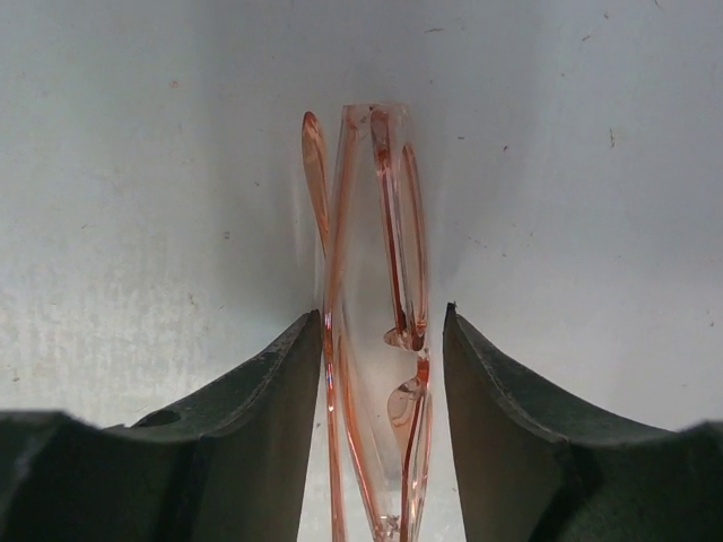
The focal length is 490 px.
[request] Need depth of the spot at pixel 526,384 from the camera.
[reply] 4 inches.
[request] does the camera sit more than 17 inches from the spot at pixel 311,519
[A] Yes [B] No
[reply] [B] No
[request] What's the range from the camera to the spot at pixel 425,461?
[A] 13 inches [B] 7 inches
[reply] [B] 7 inches
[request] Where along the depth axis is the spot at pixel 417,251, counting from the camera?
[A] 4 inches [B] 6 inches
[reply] [B] 6 inches
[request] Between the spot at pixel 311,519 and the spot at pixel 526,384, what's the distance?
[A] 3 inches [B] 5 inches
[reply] [B] 5 inches
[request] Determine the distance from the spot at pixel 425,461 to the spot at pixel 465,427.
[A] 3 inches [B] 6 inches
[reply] [A] 3 inches
